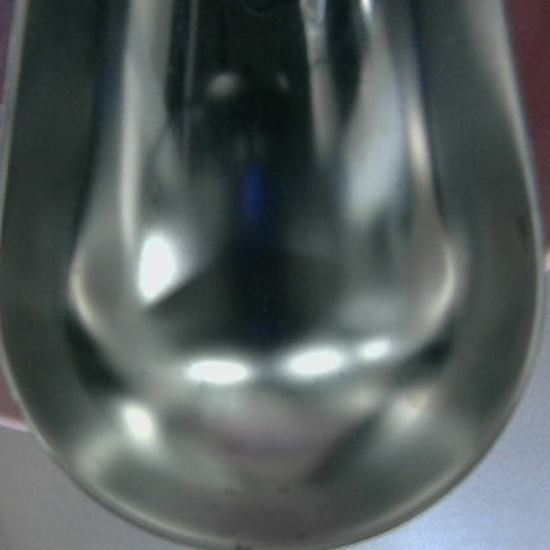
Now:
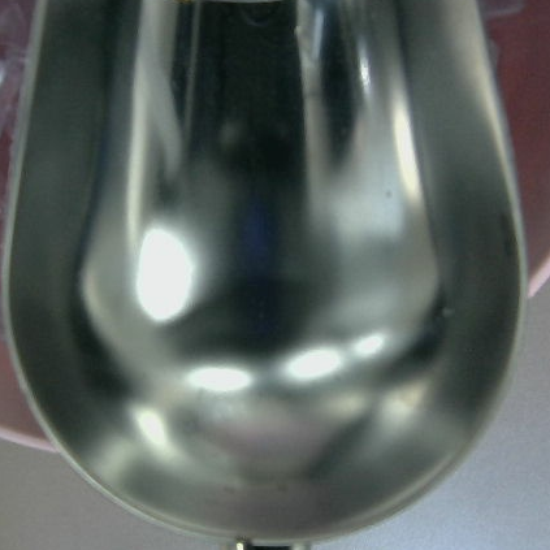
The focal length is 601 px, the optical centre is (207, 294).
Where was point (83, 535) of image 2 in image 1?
[62, 471]
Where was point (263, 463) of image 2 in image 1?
moved
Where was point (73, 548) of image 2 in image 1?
[52, 482]
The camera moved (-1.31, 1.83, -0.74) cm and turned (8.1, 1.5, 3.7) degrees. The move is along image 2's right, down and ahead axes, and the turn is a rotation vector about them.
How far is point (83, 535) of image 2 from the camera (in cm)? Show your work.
In image 1: (62, 471)
Lens distortion: small
Corrected for the turn = (62, 471) rotated by (-8.1, -1.5, -3.7) degrees = (52, 580)
Disparity in y = 580 - 535 = 45 px
Pixels from centre = 580 - 294 = 286 px
Depth = (focal length · move down - pixels from centre · move ahead) / disparity = (601 · 1.83 - 286 · (-0.74)) / 45 = (1099.83 - (-211.64)) / 45 = 1311.47 / 45 = 29.1 cm
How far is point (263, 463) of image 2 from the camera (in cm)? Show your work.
In image 1: it moved, so can't triangulate
Estimated depth ≈ 12.3 cm
